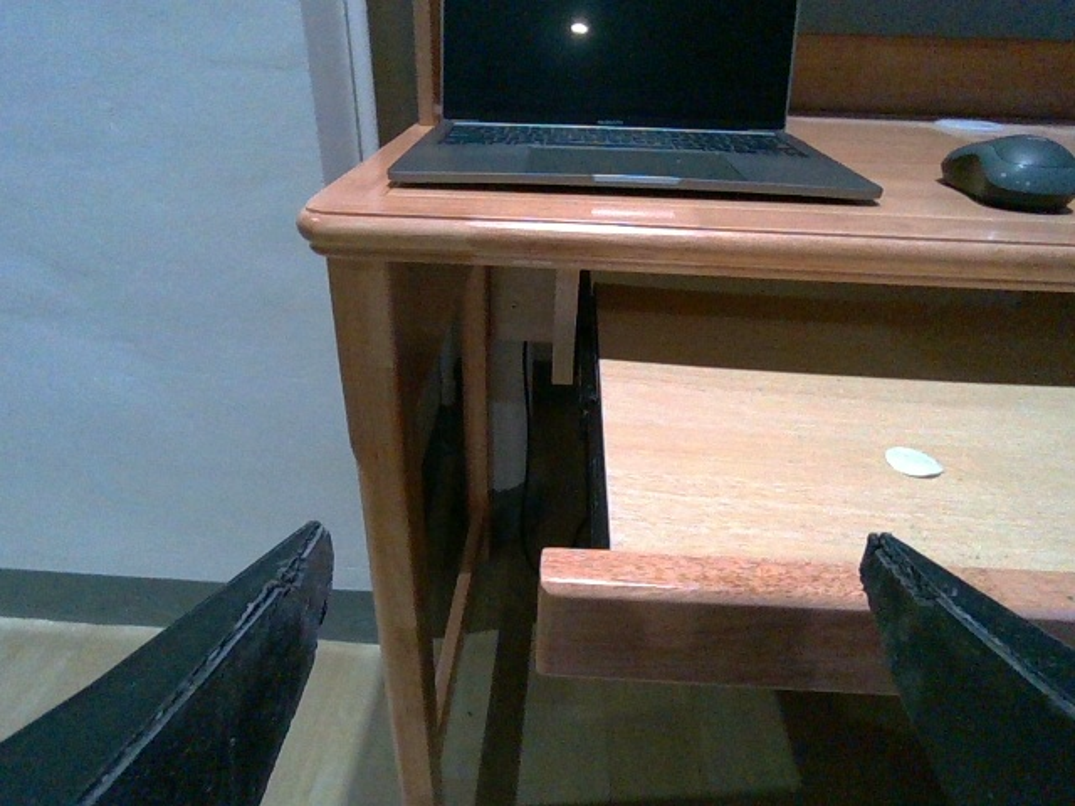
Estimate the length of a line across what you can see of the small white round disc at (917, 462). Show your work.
Actual size ≈ 2.5 cm
Edge pixels: (887, 462), (939, 462)
Size in the image = 939 - 887 = 52 px
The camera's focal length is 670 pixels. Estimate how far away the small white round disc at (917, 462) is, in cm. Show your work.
Distance = focal length * actual size / size in the image = 670 * 2.5 / 52 = 32.2 cm
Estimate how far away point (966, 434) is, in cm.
33.4
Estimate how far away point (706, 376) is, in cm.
37.4
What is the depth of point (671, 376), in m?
0.372
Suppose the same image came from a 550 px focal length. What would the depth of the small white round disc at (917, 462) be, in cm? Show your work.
Distance = focal length * actual size / size in the image = 550 * 2.5 / 52 = 26.4 cm
